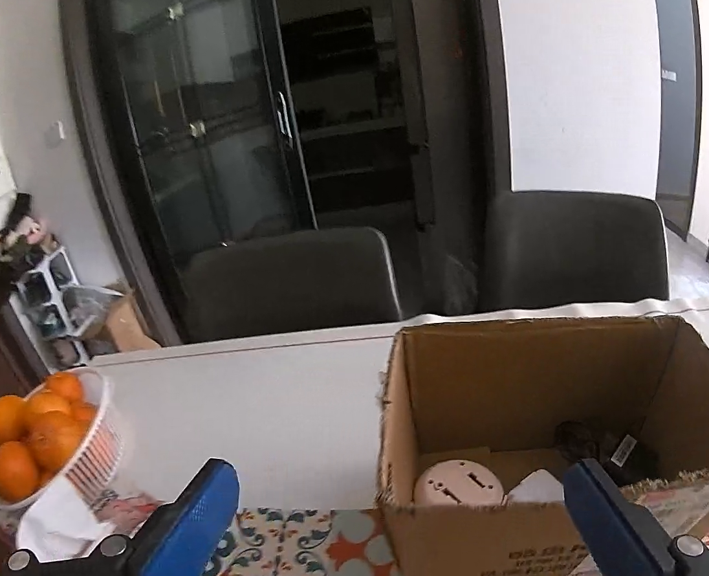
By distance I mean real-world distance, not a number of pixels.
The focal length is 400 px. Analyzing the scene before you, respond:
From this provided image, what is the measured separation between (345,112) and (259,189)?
1912 millimetres

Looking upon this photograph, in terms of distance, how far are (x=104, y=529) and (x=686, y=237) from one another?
3.361 metres

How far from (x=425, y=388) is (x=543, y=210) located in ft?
1.703

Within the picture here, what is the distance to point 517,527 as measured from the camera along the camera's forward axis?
155 millimetres

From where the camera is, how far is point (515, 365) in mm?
282

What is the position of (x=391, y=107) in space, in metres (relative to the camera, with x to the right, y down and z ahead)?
(0.256, -1.472, 2.991)

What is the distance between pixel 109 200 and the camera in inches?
55.43

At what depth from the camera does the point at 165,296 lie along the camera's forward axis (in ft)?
5.637

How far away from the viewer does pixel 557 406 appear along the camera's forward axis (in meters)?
0.293

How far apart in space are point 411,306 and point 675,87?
3.281 metres

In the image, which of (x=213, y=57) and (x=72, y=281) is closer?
(x=213, y=57)

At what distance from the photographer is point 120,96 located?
1280 millimetres

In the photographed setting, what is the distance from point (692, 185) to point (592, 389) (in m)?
2.926

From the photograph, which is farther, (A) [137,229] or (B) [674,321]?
(A) [137,229]

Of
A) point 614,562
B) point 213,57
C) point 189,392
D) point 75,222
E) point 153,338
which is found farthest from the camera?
point 153,338

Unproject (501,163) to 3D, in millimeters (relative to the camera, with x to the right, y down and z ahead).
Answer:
(471, -429, 1219)

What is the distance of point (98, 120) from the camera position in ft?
4.226

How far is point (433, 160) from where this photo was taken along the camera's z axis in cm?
147.4

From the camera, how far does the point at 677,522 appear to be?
14.4cm

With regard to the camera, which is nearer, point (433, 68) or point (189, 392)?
point (189, 392)

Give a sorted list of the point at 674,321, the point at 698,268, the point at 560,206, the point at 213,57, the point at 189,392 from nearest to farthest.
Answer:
the point at 674,321
the point at 189,392
the point at 560,206
the point at 213,57
the point at 698,268

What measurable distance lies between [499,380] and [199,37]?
60.13 inches

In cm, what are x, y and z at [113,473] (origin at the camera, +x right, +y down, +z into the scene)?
(-31.3, 21.4, 39.4)
